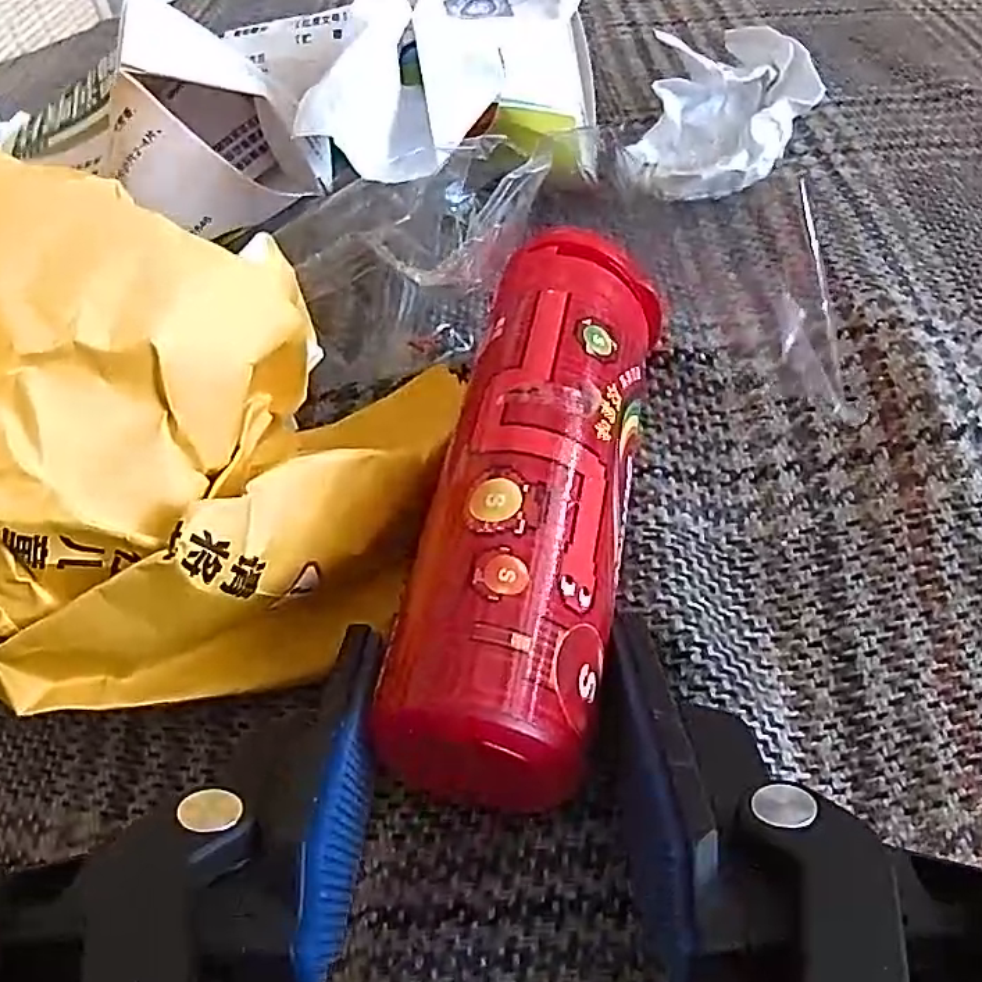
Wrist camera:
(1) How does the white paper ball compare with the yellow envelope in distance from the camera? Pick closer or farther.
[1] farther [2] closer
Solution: 1
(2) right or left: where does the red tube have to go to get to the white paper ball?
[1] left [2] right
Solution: 2
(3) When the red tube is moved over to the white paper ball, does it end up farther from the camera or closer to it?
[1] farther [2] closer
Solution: 1
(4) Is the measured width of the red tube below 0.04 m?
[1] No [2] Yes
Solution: 2
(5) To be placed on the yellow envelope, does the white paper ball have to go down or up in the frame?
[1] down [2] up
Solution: 1
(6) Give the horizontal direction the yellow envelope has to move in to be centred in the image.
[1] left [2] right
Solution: 2
